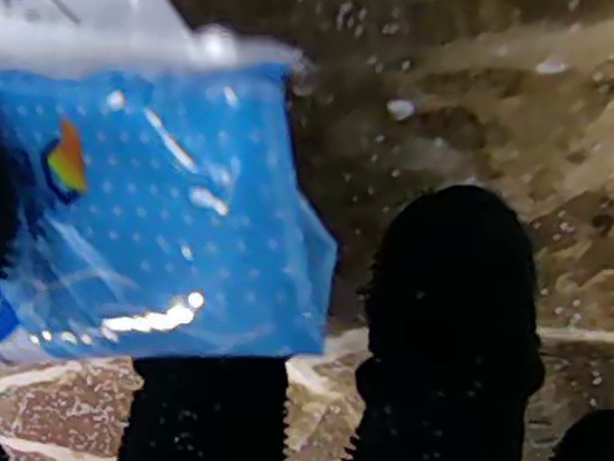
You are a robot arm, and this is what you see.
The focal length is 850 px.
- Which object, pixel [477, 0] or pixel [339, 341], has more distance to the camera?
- Pixel [339, 341].
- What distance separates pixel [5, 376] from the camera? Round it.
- 15 cm.
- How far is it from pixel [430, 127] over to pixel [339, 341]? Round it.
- 4 cm.
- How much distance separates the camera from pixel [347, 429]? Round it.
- 14 cm.
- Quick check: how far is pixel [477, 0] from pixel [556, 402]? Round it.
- 6 cm.
